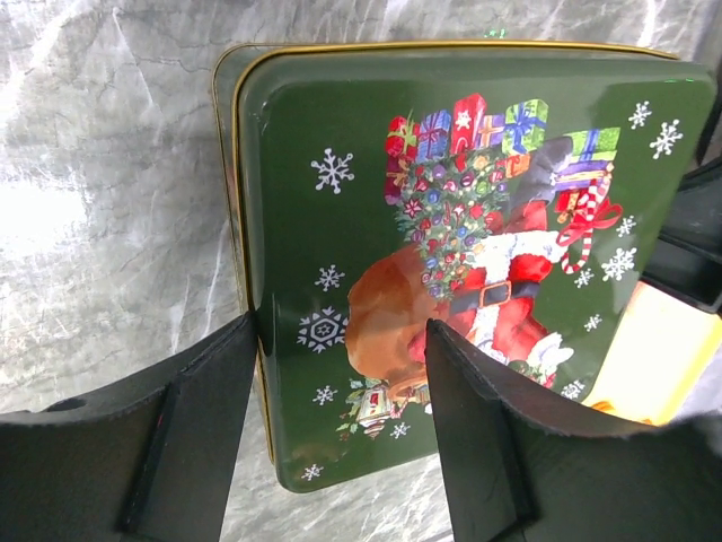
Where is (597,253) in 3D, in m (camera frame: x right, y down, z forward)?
(0.095, -0.008, 0.175)

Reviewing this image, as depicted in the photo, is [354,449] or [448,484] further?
[354,449]

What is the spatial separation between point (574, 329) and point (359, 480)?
0.19 m

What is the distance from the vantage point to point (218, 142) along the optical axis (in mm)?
163

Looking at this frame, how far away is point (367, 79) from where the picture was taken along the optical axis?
0.11 metres

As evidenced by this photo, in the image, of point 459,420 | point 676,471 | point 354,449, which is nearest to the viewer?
point 676,471

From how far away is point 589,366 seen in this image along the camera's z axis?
21.7 centimetres

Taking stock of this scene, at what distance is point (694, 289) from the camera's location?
0.687ft

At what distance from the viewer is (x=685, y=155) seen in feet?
0.54

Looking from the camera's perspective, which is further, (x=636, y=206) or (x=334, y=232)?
(x=636, y=206)

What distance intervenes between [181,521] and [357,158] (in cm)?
9.2

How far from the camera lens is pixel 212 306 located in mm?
195

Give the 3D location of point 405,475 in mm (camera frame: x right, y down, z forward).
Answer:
(35, 152, 332)

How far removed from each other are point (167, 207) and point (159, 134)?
2.7cm

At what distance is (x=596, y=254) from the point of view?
0.17 metres

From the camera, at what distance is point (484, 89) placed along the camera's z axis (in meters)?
0.12

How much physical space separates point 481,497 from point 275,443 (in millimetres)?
103
